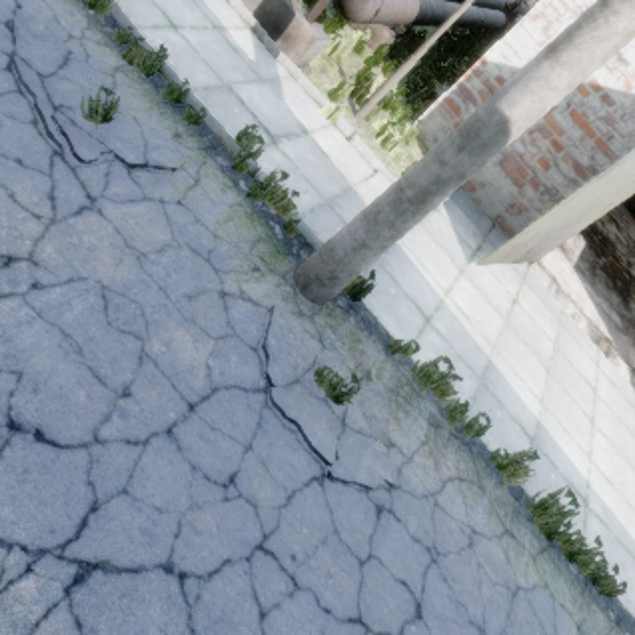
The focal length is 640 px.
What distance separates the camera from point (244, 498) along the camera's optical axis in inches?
183

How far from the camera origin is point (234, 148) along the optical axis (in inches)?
283

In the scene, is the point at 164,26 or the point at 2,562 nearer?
the point at 2,562

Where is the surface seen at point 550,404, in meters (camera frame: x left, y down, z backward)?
(-3.25, 1.21, -9.28)

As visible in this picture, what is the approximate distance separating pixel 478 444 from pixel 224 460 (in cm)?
360

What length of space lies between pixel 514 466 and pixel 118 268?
473 centimetres

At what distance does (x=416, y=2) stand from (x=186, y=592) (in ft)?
41.1

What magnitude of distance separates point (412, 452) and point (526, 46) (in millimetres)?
8064

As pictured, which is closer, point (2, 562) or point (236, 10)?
point (2, 562)

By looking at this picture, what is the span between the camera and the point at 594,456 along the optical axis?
9275mm

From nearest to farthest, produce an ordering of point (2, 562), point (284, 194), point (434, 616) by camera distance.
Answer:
point (2, 562)
point (434, 616)
point (284, 194)

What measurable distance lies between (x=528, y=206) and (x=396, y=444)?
7.37 metres

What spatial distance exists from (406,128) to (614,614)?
25.7ft

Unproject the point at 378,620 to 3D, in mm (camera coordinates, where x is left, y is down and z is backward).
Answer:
(-436, 2242, -4887)

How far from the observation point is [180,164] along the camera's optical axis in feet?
20.4

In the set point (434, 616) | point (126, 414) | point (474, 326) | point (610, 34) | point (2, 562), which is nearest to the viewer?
point (2, 562)

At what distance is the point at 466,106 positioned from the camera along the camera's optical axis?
11.8 m

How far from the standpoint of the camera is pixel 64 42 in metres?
6.24

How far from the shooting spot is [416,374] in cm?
712

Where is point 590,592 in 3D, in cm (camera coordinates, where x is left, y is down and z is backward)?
(-290, 293, -715)

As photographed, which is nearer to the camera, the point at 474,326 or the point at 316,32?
the point at 474,326

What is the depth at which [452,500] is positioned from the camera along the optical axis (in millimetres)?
6376

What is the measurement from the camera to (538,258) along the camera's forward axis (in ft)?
39.8
